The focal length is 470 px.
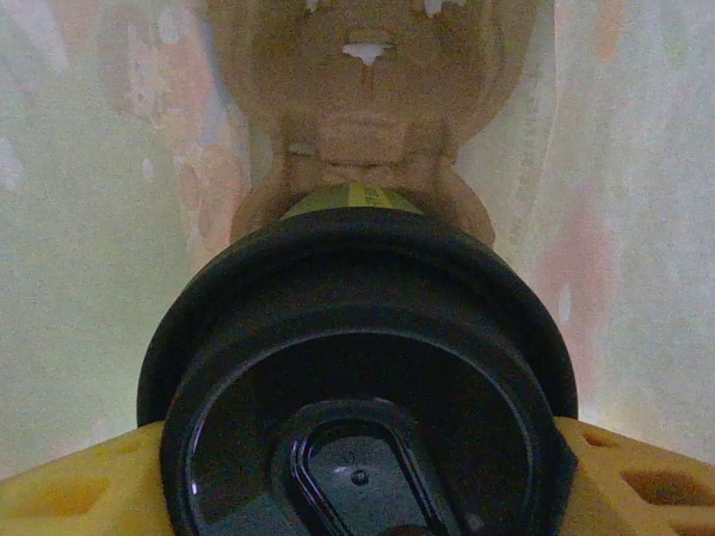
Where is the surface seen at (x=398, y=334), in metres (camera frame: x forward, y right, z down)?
(0.071, 0.006, 0.010)

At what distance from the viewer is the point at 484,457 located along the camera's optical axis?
78mm

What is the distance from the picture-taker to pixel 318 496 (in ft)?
0.262

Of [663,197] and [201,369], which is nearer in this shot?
[201,369]

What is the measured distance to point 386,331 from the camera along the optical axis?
70 mm

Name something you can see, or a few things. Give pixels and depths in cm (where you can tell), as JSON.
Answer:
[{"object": "takeout coffee", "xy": [351, 199]}, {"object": "black lid", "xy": [362, 344], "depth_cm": 7.4}]

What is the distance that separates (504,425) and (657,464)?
0.023 m

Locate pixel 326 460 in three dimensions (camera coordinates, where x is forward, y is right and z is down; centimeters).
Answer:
(7.8, -0.5, 3.2)

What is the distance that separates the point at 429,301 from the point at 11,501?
0.217ft

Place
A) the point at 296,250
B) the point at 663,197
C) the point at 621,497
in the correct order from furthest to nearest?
the point at 663,197
the point at 296,250
the point at 621,497

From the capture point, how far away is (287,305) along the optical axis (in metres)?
0.072

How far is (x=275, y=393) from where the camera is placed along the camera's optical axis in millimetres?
75

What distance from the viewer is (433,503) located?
80 millimetres

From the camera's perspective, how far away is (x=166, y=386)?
9.0cm

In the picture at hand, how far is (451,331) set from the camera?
71 mm

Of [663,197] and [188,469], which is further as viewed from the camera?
[663,197]

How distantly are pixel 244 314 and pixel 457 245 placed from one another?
0.039 m
